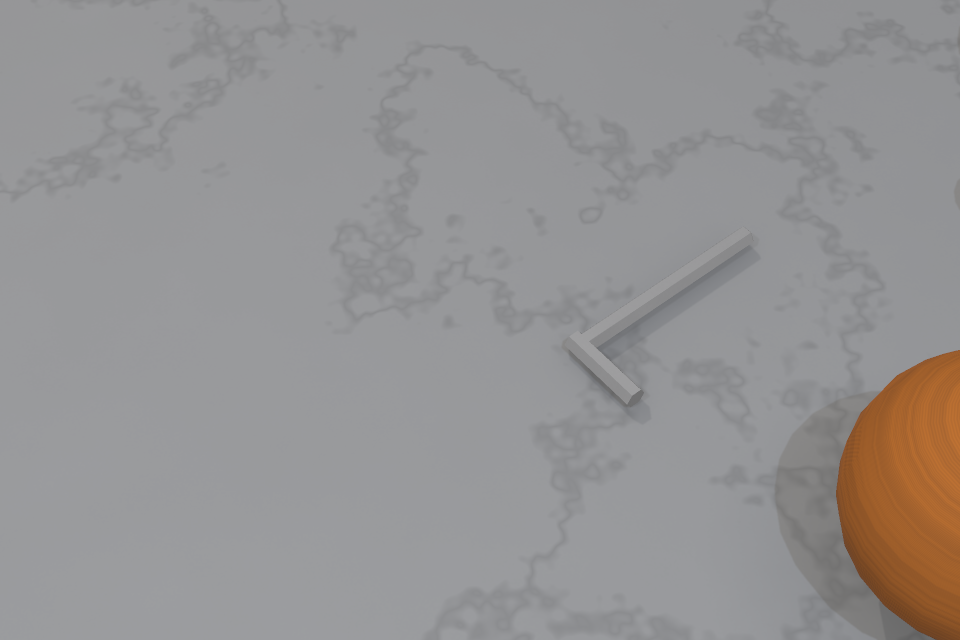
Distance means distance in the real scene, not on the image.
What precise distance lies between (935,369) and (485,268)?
0.152 m

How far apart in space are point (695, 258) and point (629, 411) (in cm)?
5.8

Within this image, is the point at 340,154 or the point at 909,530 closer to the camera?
the point at 909,530

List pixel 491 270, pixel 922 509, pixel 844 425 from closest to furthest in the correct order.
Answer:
pixel 922 509 < pixel 844 425 < pixel 491 270

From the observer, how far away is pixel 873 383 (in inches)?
17.68

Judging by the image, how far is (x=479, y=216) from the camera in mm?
490

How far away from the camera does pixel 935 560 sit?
35.6 cm

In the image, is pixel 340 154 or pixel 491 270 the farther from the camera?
pixel 340 154

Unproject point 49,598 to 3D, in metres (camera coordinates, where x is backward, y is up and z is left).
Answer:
(-0.408, -0.074, 0.114)

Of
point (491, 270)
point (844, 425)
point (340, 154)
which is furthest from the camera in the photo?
point (340, 154)

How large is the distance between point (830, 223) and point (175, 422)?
0.213 meters

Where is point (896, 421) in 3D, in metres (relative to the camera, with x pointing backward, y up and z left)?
(-0.369, -0.024, -0.100)

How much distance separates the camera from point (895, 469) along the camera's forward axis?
363mm

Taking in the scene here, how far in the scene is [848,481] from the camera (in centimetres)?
37.9

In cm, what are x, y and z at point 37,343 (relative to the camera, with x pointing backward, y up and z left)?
(-46.0, -0.7, 13.3)

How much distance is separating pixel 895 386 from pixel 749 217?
0.120 meters

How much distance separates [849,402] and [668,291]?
2.47 inches

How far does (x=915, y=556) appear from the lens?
0.358 metres

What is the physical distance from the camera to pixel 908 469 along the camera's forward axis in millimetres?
360

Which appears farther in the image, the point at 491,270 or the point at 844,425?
the point at 491,270

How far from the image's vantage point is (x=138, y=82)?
0.529m

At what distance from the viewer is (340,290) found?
472 millimetres
